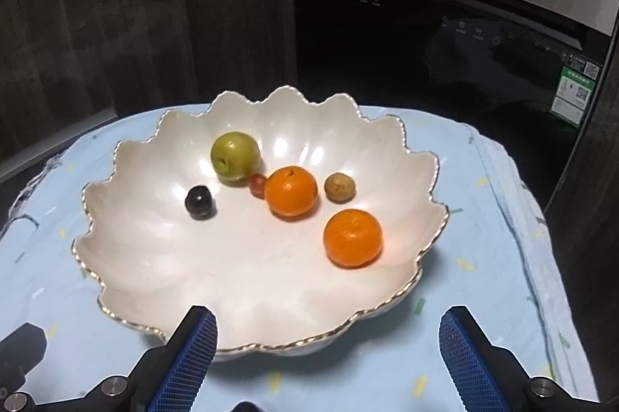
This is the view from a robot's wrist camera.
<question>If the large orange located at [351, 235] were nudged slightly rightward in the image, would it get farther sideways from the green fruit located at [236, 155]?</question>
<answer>Yes.</answer>
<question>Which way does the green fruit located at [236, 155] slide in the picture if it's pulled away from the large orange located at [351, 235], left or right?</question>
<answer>Left.</answer>
